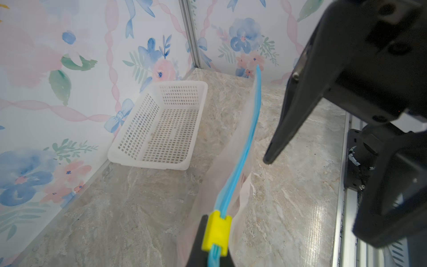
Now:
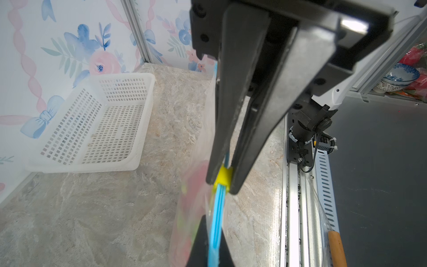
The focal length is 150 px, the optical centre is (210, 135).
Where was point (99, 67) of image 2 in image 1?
[159, 73]
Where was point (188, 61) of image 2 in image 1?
[236, 67]
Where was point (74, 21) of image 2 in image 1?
[146, 36]
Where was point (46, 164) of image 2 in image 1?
[121, 156]
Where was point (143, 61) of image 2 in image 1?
[194, 66]
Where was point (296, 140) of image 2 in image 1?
[358, 164]
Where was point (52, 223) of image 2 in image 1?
[121, 205]
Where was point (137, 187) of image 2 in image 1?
[187, 186]
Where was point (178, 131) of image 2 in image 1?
[224, 138]
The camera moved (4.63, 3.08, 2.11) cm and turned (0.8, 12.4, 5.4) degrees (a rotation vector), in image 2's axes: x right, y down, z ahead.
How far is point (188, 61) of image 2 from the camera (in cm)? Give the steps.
Same point in image 1: (236, 67)
Lens distortion: small, but non-square pixels can throw off triangulation
Depth ≈ 75.8 cm
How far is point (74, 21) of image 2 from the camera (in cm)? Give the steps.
Same point in image 1: (146, 36)
Lens distortion: small, but non-square pixels can throw off triangulation
Depth ≈ 48.9 cm
